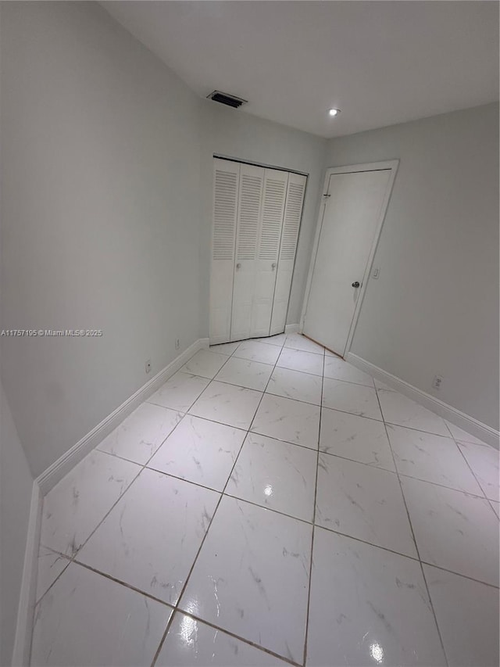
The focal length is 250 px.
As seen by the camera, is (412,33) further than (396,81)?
No

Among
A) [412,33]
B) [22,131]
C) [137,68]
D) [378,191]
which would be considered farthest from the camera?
[378,191]

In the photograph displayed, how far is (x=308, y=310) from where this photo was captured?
3.53m

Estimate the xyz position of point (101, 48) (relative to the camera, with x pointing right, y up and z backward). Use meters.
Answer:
(-0.76, 1.46, -1.28)

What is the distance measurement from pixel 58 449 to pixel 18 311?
82cm

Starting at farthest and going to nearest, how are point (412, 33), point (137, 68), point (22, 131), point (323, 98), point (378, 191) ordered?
point (378, 191) → point (323, 98) → point (137, 68) → point (412, 33) → point (22, 131)

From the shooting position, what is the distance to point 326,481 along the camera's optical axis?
159cm

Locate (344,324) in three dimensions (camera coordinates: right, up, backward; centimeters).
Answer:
(115, 11, -303)

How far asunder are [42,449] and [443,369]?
2.94m

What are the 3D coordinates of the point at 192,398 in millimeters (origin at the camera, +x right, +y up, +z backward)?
(-516, -582, -2244)

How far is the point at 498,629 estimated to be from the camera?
40.7 inches

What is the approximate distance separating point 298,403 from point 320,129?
273 centimetres

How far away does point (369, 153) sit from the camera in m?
2.47

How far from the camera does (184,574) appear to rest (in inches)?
44.3

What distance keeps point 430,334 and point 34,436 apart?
2.92 metres

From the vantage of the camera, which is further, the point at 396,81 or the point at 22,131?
the point at 396,81

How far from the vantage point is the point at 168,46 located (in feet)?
4.94

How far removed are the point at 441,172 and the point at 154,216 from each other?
2307 millimetres

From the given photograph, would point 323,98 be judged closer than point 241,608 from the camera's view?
No

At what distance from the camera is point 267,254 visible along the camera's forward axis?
119 inches

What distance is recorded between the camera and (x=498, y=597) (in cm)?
113

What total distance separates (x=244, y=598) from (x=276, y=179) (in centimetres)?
328

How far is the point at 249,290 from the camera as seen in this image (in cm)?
310
